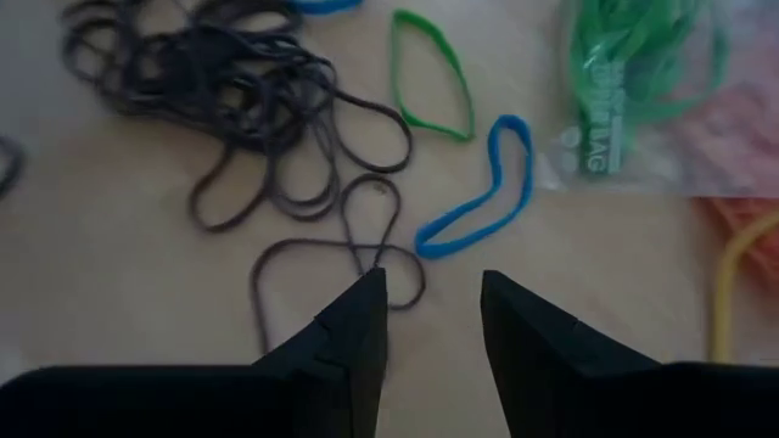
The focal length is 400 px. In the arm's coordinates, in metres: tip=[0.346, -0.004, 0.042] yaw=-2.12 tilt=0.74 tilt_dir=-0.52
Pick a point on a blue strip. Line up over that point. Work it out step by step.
Blue strip: at (433, 251)
Going straight down, the gripper lands at: (423, 314)
Gap right in the picture ~ 0.005 m
Gap up in the picture ~ 0.024 m
Picture right, in the arm's axes = (cos(yaw), sin(yaw)) = (cos(-2.12), sin(-2.12)) = (-0.522, -0.853)
Picture up, in the arm's axes = (-sin(yaw), cos(yaw)) = (0.853, -0.522)
Move = gap right * picture right + gap up * picture up = 0.005 * (-0.522, -0.853) + 0.024 * (0.853, -0.522) = (0.018, -0.017) m
Goal = tip + move = (0.346, -0.004) + (0.018, -0.017) = (0.364, -0.021) m
Length of the move = sqrt(0.018**2 + (-0.017)**2) = 0.025 m
Lined up before moving (within 0.02 m)? 0.025 >= 0.02, so no
